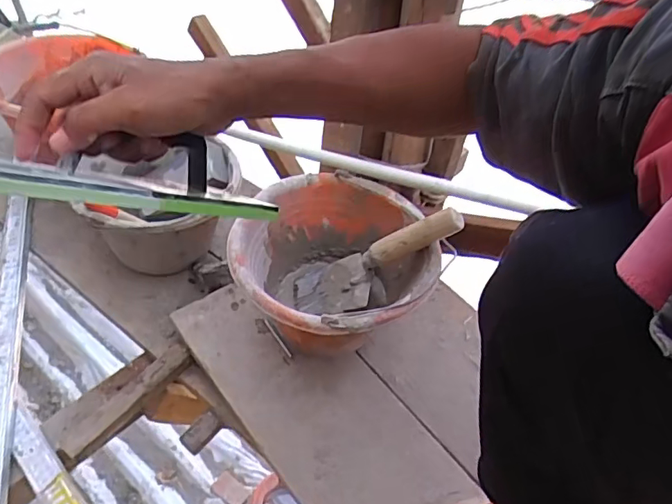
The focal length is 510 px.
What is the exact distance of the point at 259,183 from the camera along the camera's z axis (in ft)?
3.501

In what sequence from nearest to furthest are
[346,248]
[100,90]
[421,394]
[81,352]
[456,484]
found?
[100,90], [456,484], [421,394], [346,248], [81,352]

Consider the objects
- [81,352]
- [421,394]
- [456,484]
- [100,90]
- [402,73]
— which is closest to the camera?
[100,90]

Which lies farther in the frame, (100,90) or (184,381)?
(184,381)

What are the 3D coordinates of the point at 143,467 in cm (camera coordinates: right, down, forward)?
(-82.0, 91.7, 218.3)

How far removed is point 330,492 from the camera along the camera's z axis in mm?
610

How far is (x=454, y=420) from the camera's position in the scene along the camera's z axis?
2.237 feet

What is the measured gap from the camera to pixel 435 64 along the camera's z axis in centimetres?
43.3

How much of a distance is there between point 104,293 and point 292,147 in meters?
0.382

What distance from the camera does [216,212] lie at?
0.417 metres

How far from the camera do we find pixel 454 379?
0.717 m

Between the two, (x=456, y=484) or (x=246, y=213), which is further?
(x=456, y=484)

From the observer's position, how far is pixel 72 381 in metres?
2.308

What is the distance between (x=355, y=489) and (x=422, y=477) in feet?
0.281

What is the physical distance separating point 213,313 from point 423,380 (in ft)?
1.040

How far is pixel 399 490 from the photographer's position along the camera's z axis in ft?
2.036

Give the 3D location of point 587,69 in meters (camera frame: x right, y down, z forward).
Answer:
(0.143, -0.104, 0.293)

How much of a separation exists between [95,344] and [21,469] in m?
2.018

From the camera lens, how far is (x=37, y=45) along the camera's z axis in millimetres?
948

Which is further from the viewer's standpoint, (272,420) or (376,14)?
(376,14)

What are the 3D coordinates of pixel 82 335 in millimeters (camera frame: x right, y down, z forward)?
(-1214, 399, 2457)

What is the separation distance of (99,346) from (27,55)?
186.9cm

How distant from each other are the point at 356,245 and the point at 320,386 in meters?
0.217
